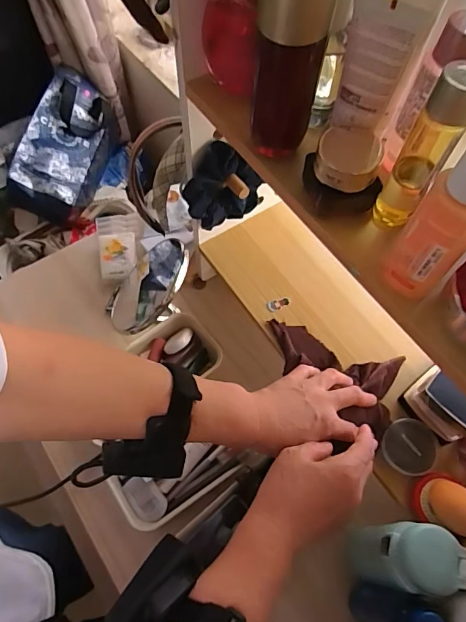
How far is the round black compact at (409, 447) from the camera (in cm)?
45.4
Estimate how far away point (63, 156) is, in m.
0.78
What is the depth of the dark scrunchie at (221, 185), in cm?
47.1
